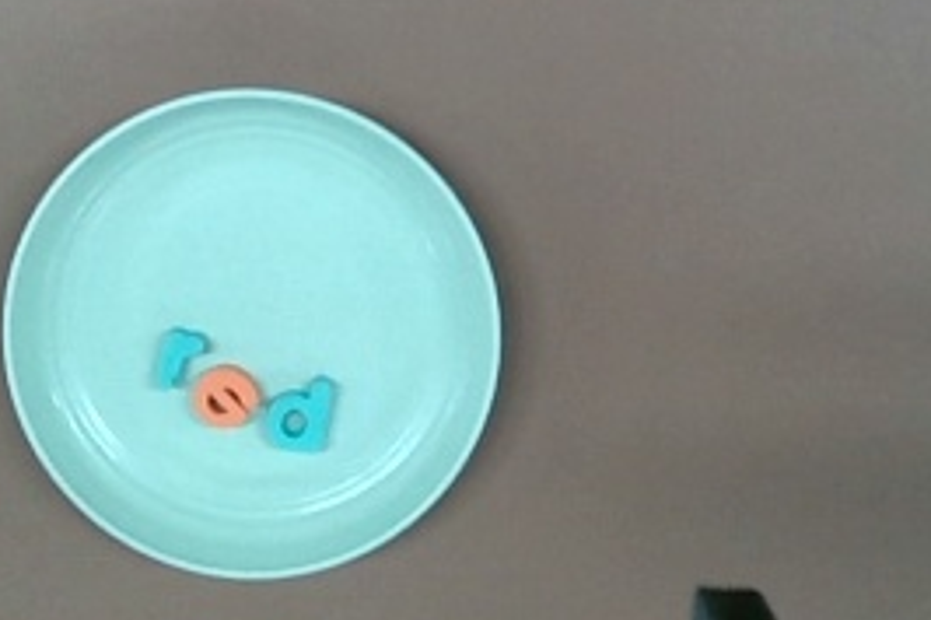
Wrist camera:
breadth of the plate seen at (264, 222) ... 19.8 cm
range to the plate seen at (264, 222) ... 55.6 cm
